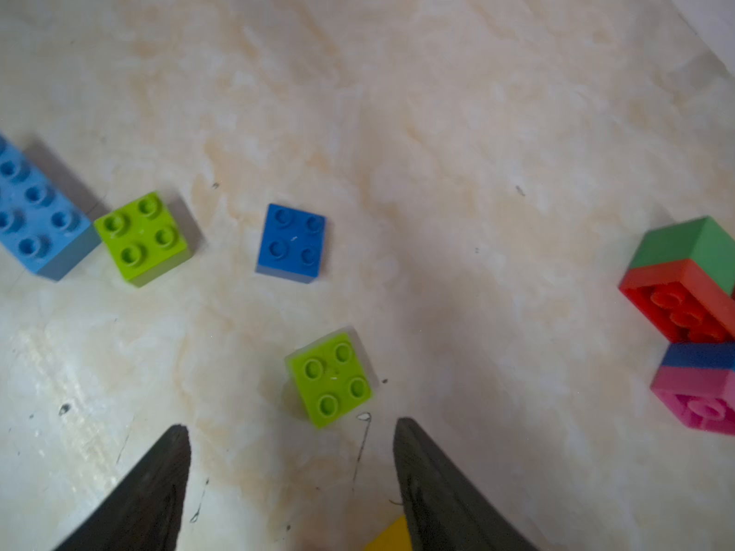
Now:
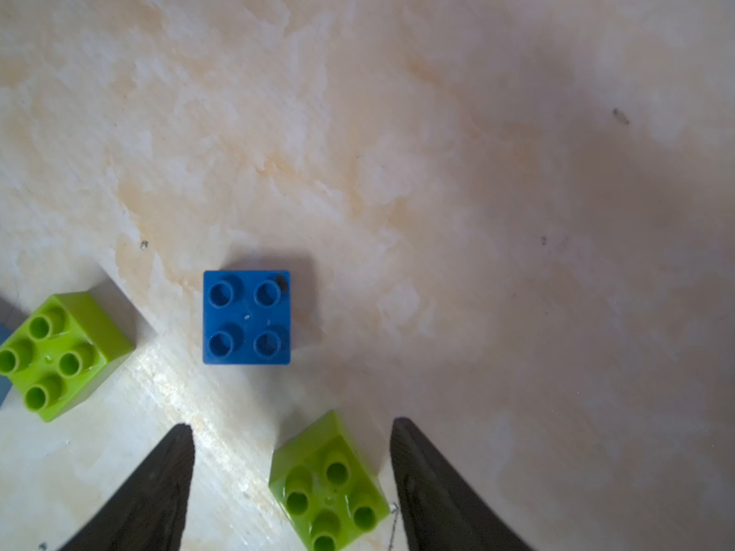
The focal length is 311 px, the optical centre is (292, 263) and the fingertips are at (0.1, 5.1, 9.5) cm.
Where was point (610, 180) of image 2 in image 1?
[514, 224]
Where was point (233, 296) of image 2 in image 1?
[290, 220]
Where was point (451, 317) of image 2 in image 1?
[419, 285]
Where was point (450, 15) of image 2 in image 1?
[432, 109]
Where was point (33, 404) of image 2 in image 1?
[124, 260]
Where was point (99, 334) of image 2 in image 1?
[178, 230]
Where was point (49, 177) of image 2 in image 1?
[154, 122]
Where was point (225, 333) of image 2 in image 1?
[280, 242]
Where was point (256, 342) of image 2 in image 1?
[300, 253]
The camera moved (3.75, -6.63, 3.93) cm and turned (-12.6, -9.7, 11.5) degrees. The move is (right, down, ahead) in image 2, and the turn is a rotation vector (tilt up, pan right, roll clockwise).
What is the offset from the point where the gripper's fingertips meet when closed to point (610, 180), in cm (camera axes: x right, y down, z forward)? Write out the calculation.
Same point in image 1: (514, 224)
Lens distortion: small
Without the rotation = (514, 224) rotated by (12.6, 9.7, -11.5) degrees = (604, 77)
Shift in y = 77 - 180 = -103 px
Pixels from centre = 77 - 263 = -186 px
Depth = (focal length * move down - pixels from centre * move ahead) / shift = (311 * (-6.63) - (-186) * 3.93) / (-103) = (-2061.93 - (-730.98)) / (-103) = -1330.95 / (-103) = 12.9 cm
Right of the camera ~ 13.3 cm
Down from the camera ~ -3.2 cm
From the fingertips = (right, down, depth) - fingertips = (13.3, -3.2, 12.9) - (0.1, 5.1, 9.5) = (13.2, -8.3, 3.4) cm
Between the fingers? no
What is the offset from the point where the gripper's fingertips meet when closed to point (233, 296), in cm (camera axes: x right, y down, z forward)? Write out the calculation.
Same point in image 1: (290, 220)
Lens distortion: small
Without the rotation = (290, 220) rotated by (12.6, 9.7, -11.5) degrees = (328, 142)
Shift in y = 142 - 296 = -154 px
Pixels from centre = 142 - 263 = -121 px
Depth = (focal length * move down - pixels from centre * move ahead) / shift = (311 * (-6.63) - (-121) * 3.93) / (-154) = (-2061.93 - (-475.53)) / (-154) = -1586.4 / (-154) = 10.3 cm
Right of the camera = (x - centre x) * depth / focal length = (233 - 292) * 10.3 / 311 = -2.0 cm
Down from the camera = (y - centre y) * depth / focal length = (296 - 263) * 10.3 / 311 = 1.1 cm
From the fingertips = (right, down, depth) - fingertips = (-2.0, 1.1, 10.3) - (0.1, 5.1, 9.5) = (-2.1, -4.0, 0.8) cm
Between the fingers? no
